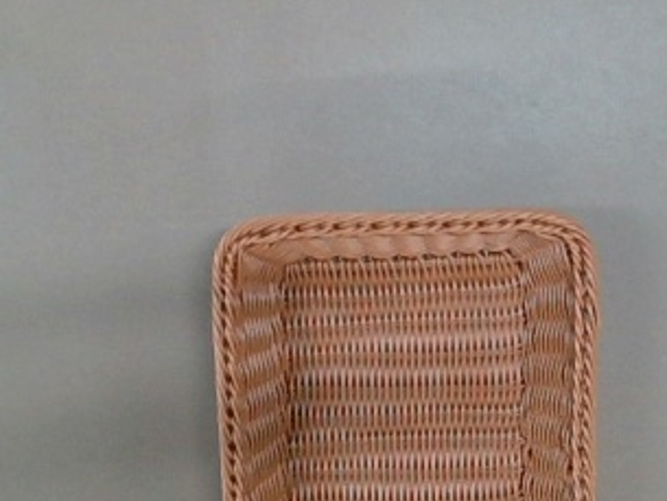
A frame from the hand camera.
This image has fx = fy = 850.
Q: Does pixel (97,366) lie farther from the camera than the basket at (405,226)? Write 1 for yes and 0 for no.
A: 1
